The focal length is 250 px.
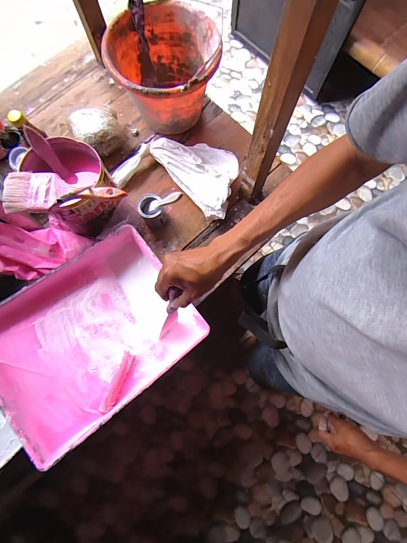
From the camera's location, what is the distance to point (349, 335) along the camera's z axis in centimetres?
25.4

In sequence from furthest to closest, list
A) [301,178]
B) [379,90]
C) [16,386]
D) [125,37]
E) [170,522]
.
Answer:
[170,522]
[125,37]
[16,386]
[301,178]
[379,90]

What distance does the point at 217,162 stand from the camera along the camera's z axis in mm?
603

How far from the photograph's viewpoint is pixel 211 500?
113.1cm

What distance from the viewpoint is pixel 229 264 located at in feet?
1.16

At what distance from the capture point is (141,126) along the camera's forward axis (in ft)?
2.19

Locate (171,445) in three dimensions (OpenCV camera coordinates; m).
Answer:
(-0.148, 0.806, 1.169)

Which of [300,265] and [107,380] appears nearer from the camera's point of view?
[300,265]

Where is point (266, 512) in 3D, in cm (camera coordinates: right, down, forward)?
(27.9, 106.9, 111.9)

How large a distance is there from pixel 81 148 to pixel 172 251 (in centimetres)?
27.5

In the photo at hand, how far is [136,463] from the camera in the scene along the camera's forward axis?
116.1 cm

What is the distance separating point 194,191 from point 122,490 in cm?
135.7

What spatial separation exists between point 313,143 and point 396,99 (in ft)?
4.88

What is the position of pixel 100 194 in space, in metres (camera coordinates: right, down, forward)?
(-0.181, -0.134, 0.440)

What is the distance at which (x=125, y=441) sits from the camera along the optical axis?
1.16 m

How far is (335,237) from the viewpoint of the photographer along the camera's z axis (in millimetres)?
316

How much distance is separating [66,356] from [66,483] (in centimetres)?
107.3

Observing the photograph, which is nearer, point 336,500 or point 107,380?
point 107,380

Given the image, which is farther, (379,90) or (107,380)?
(107,380)

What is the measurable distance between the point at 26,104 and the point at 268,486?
5.529ft

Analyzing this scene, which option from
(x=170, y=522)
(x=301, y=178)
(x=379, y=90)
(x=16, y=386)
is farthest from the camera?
(x=170, y=522)

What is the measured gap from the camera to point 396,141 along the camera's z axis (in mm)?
252

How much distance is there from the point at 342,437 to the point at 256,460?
89.6 centimetres
